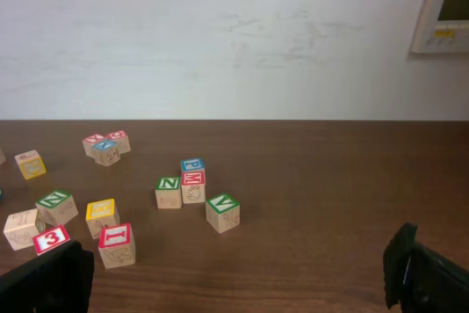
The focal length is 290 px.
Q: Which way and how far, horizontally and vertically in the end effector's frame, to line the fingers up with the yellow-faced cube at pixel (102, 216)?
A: 13.8cm left / 12.5cm down
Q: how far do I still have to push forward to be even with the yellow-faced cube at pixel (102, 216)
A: 18.8cm
